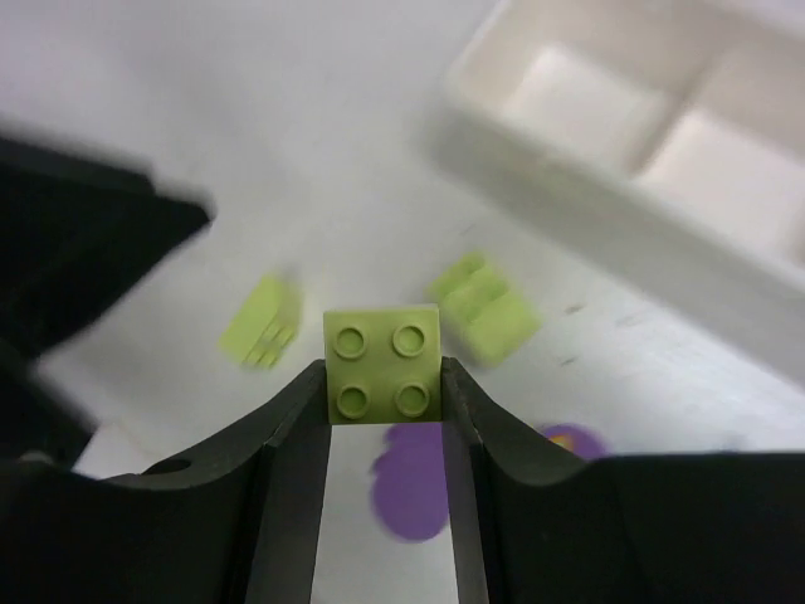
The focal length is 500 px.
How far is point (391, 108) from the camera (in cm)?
29.4
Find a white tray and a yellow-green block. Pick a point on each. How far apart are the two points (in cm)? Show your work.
White tray: at (644, 110), depth ≈ 26.0 cm
Yellow-green block: at (381, 352), depth ≈ 14.3 cm
Offset across the image ≈ 17.7 cm
Depth offset = 26.0 − 14.3 = 11.7 cm
Distance = √(offset across the image² + depth offset²) = √(17.7² + 11.7²) = 21.2 cm
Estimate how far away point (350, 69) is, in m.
0.305
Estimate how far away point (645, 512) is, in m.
0.031
